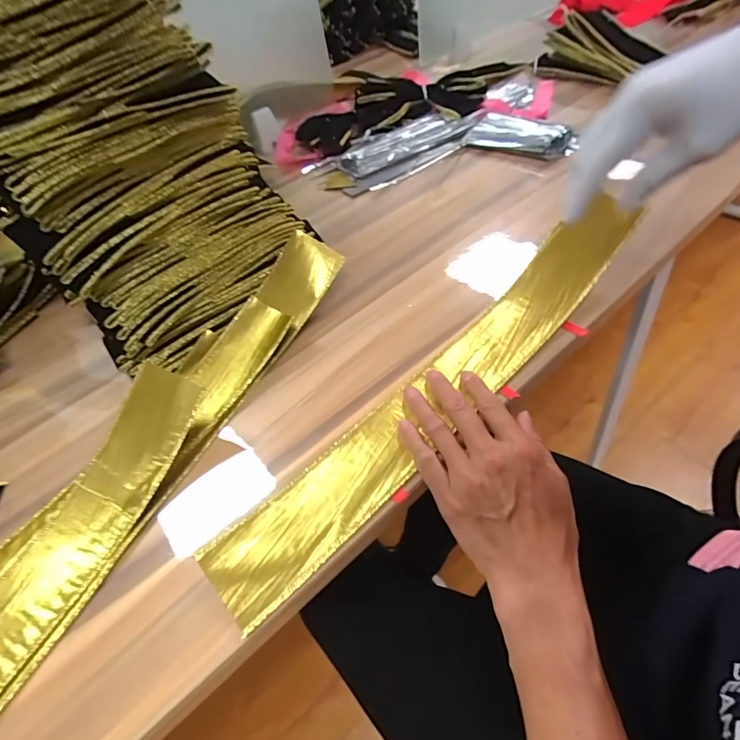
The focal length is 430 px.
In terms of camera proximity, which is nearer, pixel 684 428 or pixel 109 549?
pixel 109 549

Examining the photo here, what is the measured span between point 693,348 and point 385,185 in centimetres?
123.7

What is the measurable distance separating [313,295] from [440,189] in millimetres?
270

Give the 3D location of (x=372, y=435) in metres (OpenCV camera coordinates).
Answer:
(0.002, 0.050, 0.326)

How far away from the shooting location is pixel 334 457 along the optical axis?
1.044 ft

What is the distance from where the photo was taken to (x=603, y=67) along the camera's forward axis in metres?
0.707

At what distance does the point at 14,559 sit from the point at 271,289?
0.939ft

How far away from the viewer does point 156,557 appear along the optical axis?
0.969 ft

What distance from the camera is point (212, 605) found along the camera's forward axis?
0.267 metres

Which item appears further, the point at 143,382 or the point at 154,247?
the point at 154,247

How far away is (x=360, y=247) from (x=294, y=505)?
31.2 cm

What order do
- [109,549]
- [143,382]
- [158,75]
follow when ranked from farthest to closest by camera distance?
[158,75] > [143,382] > [109,549]

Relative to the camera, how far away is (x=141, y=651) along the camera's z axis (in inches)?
10.14

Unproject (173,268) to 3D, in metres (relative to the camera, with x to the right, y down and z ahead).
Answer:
(-0.184, -0.095, 0.399)

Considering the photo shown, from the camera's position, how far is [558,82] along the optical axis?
28.16 inches

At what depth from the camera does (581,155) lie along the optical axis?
306 millimetres

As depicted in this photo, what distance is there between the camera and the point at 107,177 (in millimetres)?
368

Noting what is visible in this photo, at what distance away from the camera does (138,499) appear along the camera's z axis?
312 mm

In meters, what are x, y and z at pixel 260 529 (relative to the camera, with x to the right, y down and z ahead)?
(-0.074, 0.108, 0.290)

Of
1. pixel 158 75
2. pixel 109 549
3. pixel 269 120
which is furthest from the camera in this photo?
pixel 269 120

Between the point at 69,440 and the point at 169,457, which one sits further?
the point at 69,440

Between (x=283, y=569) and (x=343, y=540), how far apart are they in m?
0.041

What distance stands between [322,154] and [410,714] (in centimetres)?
78.9
